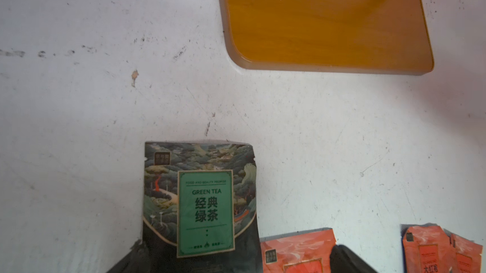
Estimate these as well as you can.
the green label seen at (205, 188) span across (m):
0.037
